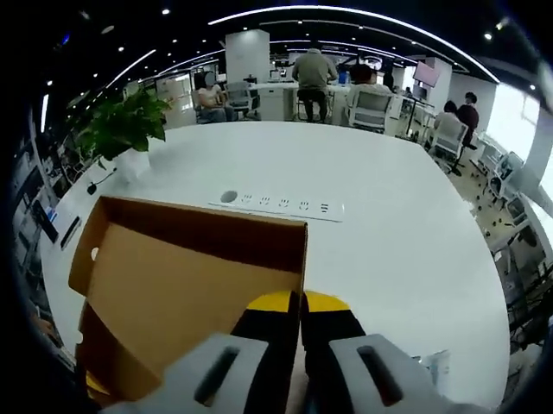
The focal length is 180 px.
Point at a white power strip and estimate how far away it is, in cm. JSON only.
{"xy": [306, 207], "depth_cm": 36.6}
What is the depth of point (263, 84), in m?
2.454
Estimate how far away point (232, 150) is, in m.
0.571
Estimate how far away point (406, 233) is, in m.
0.310
